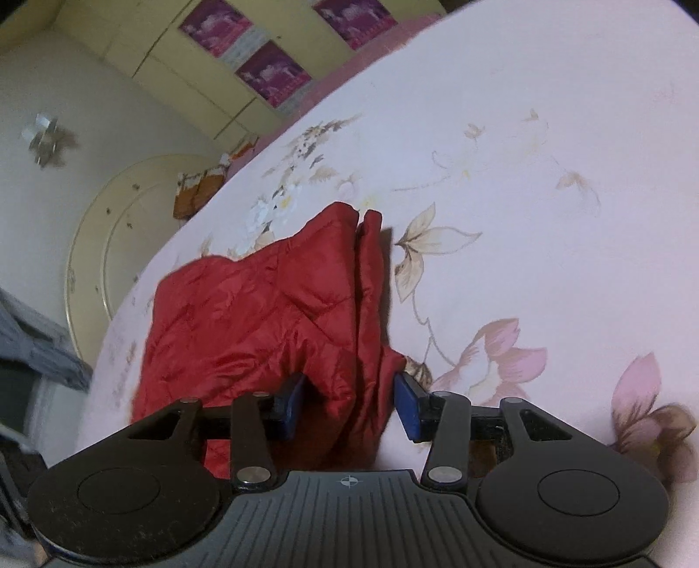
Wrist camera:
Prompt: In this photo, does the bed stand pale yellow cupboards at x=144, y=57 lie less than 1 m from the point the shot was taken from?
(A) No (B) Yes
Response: A

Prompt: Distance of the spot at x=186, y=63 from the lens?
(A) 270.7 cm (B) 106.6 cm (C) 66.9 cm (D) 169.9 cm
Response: D

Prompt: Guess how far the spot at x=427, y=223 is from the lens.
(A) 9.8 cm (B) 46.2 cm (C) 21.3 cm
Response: C

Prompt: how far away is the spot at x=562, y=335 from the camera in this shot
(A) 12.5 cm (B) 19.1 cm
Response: A

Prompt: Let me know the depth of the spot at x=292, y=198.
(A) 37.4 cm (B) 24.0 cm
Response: A

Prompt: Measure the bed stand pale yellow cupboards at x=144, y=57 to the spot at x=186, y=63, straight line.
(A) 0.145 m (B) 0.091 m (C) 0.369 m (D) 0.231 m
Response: C

